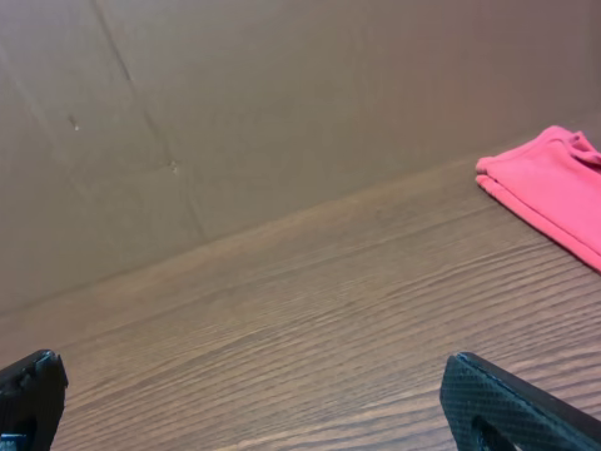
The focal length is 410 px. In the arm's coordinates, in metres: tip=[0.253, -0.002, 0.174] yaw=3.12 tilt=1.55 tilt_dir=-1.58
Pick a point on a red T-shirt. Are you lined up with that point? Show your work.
Red T-shirt: at (590, 199)
Going straight down, the gripper lands: below the picture
Error right in the picture ≈ 0.268 m
Error up in the picture ≈ 0.280 m
Picture right, in the arm's axes = (cos(yaw), sin(yaw)) = (cos(3.12), sin(3.12)) = (-1.000, 0.022)
Picture up, in the arm's axes = (-sin(yaw), cos(yaw)) = (-0.022, -1.000)
Move = error right × picture right + error up × picture up = 0.268 × (-1.000, 0.022) + 0.280 × (-0.022, -1.000) = (-0.274, -0.274) m
Goal = tip + move = (0.253, -0.002) + (-0.274, -0.274) = (-0.021, -0.276) m
Distance to move = √((-0.274)² + (-0.274)²) = 0.387 m
Lined up (within 0.02 m)? 0.387 ≥ 0.02, so no
